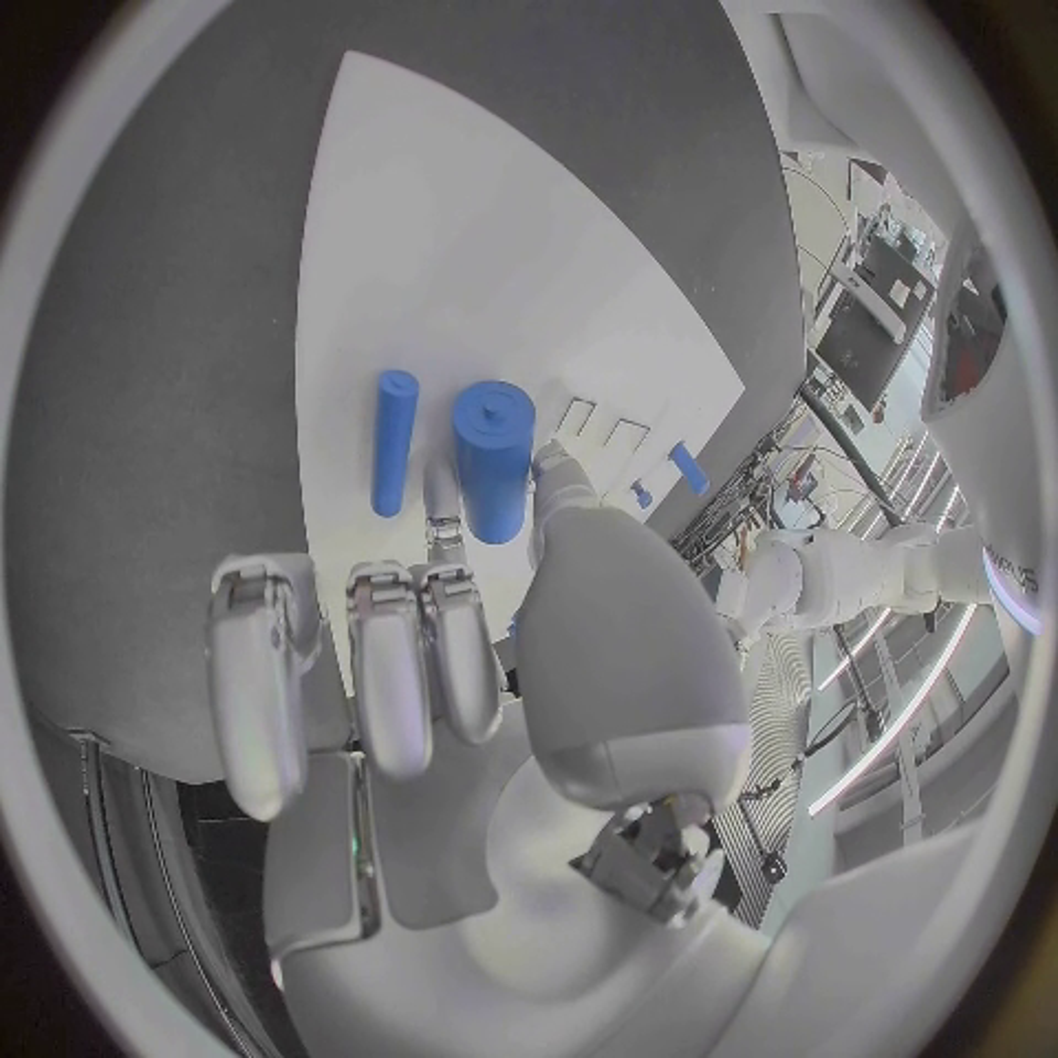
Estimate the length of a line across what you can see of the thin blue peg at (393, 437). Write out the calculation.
Real size ~ 5.3 cm
Endpoints: (387, 517), (399, 372)
Apparent size = sqrt((399 - 387)**2 + (517 - 372)**2) = 145 px
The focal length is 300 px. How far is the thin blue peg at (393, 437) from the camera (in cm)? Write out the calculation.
Distance = focal length * real size / apparent size = 300 * 5.3 / 145 = 11.0 cm
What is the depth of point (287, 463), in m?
0.098
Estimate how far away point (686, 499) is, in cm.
46.4
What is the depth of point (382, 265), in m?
0.071
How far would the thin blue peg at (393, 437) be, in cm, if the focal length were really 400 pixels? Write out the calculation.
Distance = focal length * real size / apparent size = 400 * 5.3 / 145 = 14.6 cm
